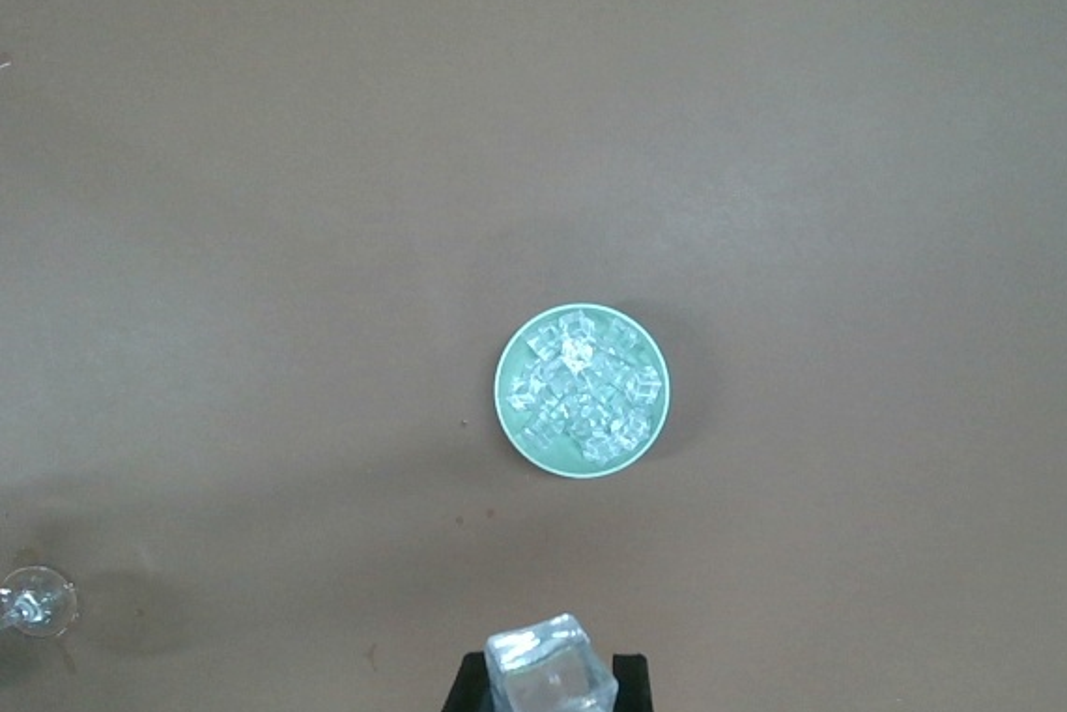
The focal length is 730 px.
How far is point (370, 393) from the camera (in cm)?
61.2
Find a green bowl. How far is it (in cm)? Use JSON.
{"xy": [563, 458], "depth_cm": 58.0}
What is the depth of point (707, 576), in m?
0.633
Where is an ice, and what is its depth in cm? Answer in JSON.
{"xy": [554, 692], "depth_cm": 14.5}
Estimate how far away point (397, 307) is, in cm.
60.0
